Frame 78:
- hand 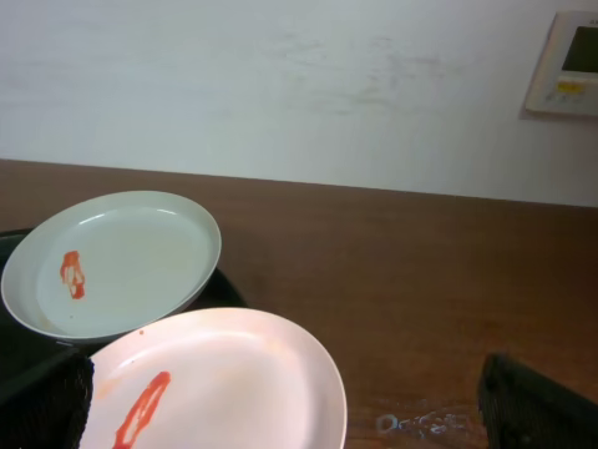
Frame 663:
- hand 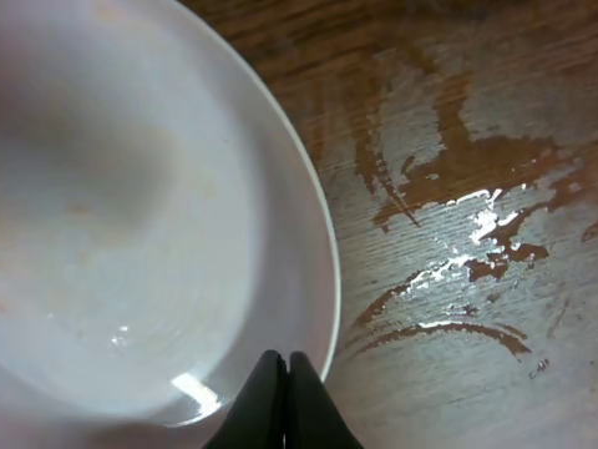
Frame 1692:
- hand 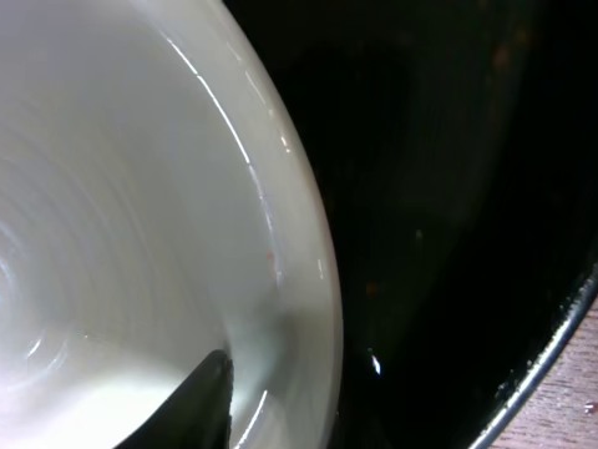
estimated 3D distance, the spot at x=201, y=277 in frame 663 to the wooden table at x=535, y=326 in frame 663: 181 mm
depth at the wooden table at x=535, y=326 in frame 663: 223 mm
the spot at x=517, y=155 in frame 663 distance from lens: 184 mm
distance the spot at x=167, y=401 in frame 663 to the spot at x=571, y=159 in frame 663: 218 mm
